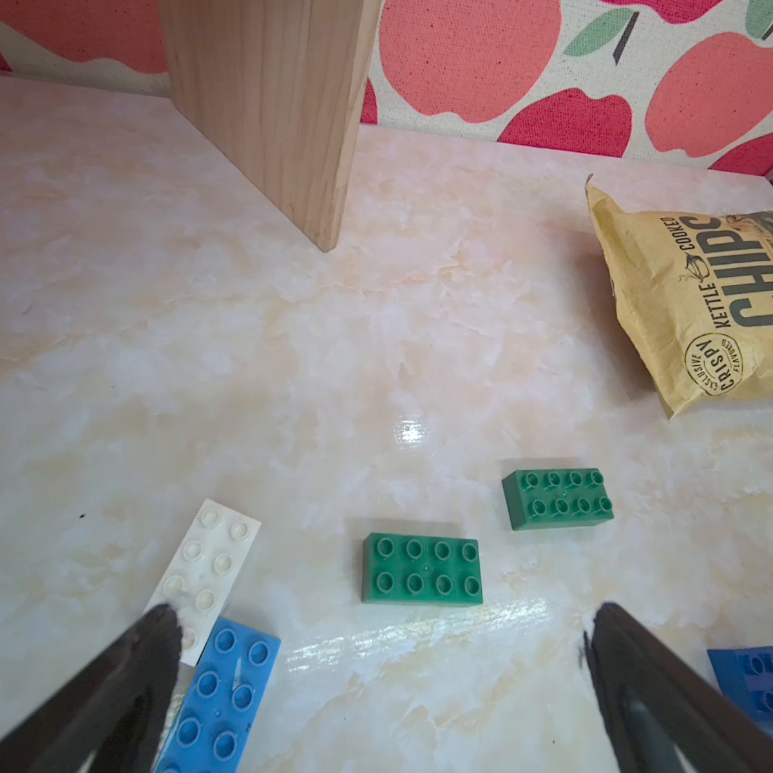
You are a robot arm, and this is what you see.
Which side of the blue brick at pixel [210, 734] is the green lego brick at pixel [416, 570] on in the image, left or right? Answer in JSON.
Answer:
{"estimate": "right"}
If the robot picked up the blue brick at pixel [210, 734] and carried it over to the green lego brick at pixel [416, 570], would it move up or down in the image? Answer in JSON.
Answer:
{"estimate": "up"}
Does a 83 mm forward stroke of the gripper leave the fingertips short of the blue brick at pixel [210, 734]? Answer in JSON.
Answer:
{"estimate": false}
